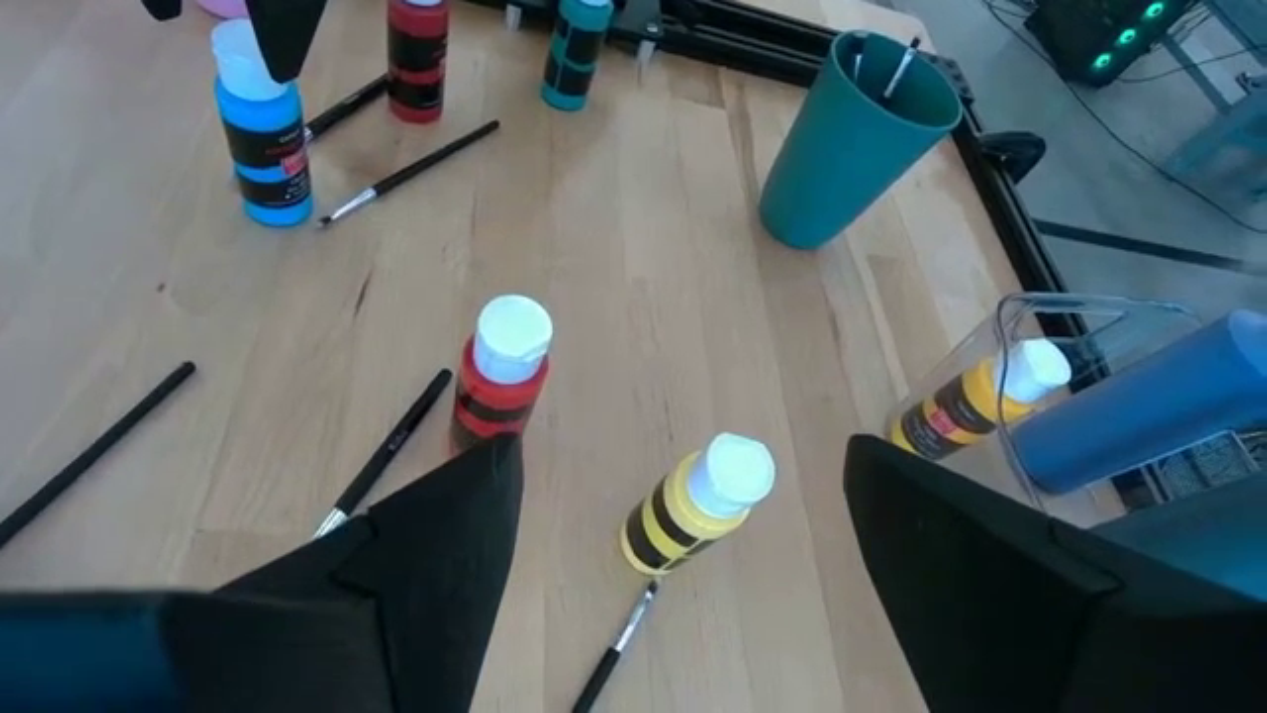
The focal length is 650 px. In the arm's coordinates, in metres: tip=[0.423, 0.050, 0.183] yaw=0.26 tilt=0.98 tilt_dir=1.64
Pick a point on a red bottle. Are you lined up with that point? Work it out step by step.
Red bottle: pixel (503, 377)
Spot straight below the gripper: (526, 653)
Offset right in the picture ≈ -0.027 m
Offset up in the picture ≈ 0.080 m
Picture right, in the arm's axes = (cos(yaw), sin(yaw)) = (cos(0.26), sin(0.26)) = (0.966, 0.257)
Picture up, in the arm's axes = (-sin(yaw), cos(yaw)) = (-0.257, 0.966)
Move = offset right × picture right + offset up × picture up = -0.027 × (0.966, 0.257) + 0.080 × (-0.257, 0.966) = (-0.047, 0.070) m
Target = tip + move = (0.423, 0.050) + (-0.047, 0.070) = (0.376, 0.120) m
Length of the move = √((-0.047)² + 0.070²) = 0.084 m
Lined up (within 0.02 m)? 0.084 ≥ 0.02, so no
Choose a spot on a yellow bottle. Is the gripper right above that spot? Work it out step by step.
Yellow bottle: pixel (705, 494)
Spot straight below the gripper: (526, 653)
Offset right in the picture ≈ 0.050 m
Offset up in the picture ≈ 0.043 m
Picture right, in the arm's axes = (cos(yaw), sin(yaw)) = (cos(0.26), sin(0.26)) = (0.966, 0.257)
Picture up, in the arm's axes = (-sin(yaw), cos(yaw)) = (-0.257, 0.966)
Move = offset right × picture right + offset up × picture up = 0.050 × (0.966, 0.257) + 0.043 × (-0.257, 0.966) = (0.037, 0.054) m
Target = tip + move = (0.423, 0.050) + (0.037, 0.054) = (0.460, 0.104) m
Length of the move = √(0.037² + 0.054²) = 0.065 m
Lined up (within 0.02 m)? 0.065 ≥ 0.02, so no
